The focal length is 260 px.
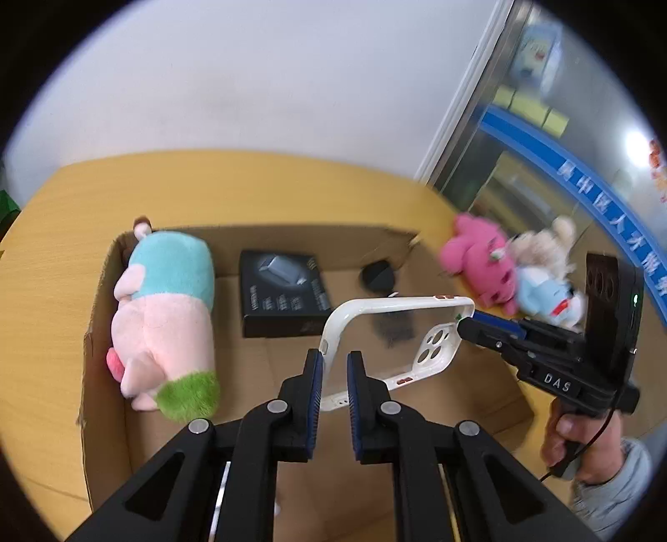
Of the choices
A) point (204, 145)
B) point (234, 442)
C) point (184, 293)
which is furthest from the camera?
point (204, 145)

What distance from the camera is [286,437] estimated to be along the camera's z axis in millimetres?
66

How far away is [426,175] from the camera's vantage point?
36.67 inches

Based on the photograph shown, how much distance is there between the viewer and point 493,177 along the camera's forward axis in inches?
29.45

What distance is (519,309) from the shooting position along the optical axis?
1.641ft

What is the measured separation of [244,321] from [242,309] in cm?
1.2

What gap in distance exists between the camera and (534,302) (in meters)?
0.45

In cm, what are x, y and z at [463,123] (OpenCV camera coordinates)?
(49.6, -63.5, 74.3)

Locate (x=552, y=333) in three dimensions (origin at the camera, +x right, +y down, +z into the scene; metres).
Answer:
(0.193, 0.040, 0.164)

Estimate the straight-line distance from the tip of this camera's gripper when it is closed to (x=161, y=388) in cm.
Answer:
13.7

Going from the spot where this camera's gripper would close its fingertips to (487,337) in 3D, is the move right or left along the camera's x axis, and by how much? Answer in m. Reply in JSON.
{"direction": "right", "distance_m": 0.115}

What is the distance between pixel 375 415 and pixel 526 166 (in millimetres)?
946

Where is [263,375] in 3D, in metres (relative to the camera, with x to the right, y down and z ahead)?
(-0.075, 0.092, 0.252)

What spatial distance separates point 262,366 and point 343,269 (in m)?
0.20

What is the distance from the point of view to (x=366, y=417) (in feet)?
0.24

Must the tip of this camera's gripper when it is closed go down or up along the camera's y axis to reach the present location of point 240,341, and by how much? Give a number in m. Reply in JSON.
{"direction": "down", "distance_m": 0.025}

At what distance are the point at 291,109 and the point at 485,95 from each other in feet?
2.41

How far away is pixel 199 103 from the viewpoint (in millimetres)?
479

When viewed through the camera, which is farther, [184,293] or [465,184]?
[465,184]

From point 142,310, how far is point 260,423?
0.519 feet

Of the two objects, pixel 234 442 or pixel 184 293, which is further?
pixel 184 293

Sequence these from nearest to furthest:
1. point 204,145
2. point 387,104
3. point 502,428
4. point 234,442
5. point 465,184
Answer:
1. point 234,442
2. point 502,428
3. point 204,145
4. point 387,104
5. point 465,184

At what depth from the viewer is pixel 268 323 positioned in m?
0.26

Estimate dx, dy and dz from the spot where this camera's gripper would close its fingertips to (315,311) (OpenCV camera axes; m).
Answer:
(-0.021, -0.010, 0.148)

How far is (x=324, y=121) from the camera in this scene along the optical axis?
0.66m

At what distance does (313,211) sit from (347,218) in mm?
74

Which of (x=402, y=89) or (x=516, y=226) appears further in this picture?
(x=516, y=226)
